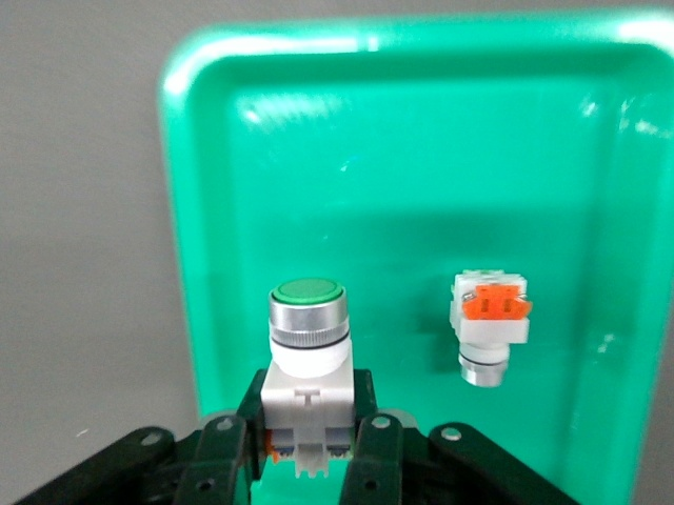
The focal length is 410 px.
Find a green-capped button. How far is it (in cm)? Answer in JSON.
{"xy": [302, 291], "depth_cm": 14.2}
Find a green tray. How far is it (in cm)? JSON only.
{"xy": [384, 157], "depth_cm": 23.2}
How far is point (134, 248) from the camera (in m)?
0.26
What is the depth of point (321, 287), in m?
0.14
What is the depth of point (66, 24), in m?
0.22
